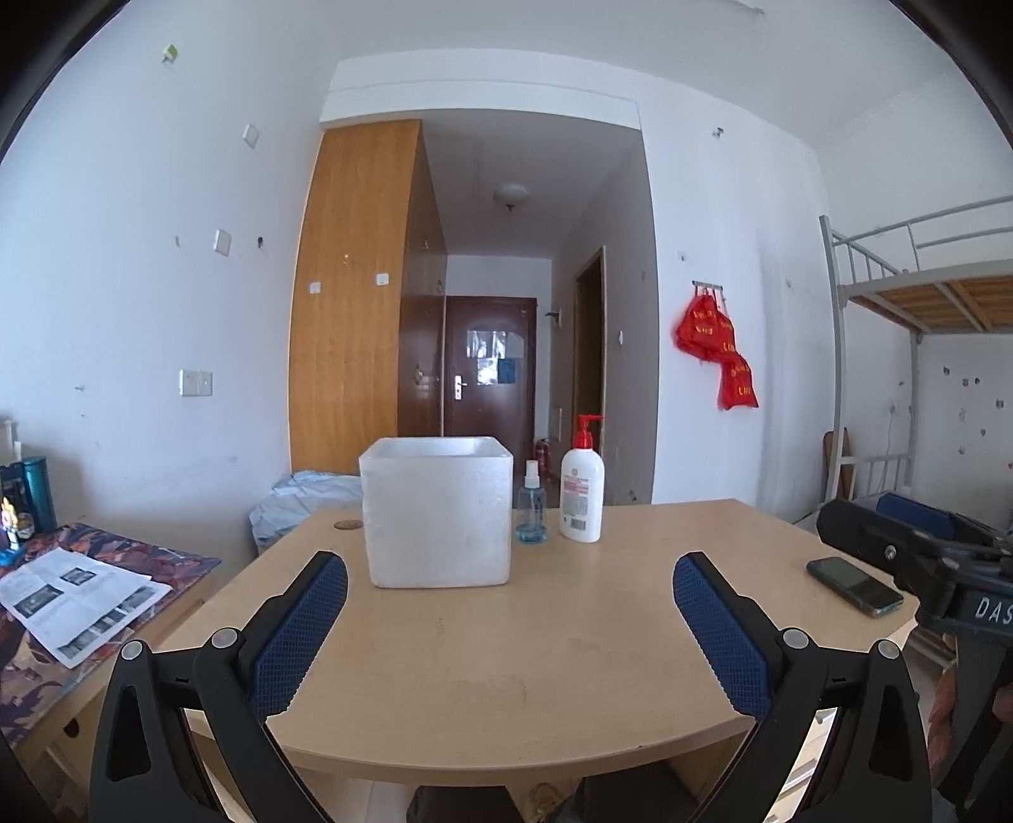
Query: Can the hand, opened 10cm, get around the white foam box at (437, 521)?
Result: No
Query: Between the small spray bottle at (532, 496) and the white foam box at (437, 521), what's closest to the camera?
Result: The white foam box
